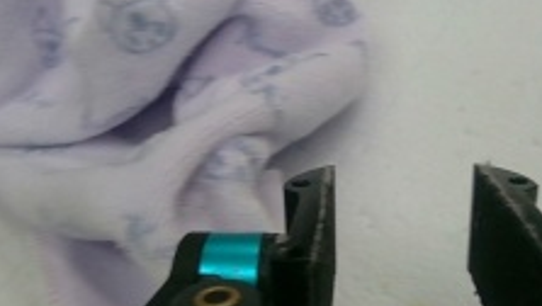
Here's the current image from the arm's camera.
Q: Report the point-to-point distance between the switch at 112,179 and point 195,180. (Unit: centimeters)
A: This image doesn't seem to have a switch in it.
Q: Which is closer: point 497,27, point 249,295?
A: point 249,295
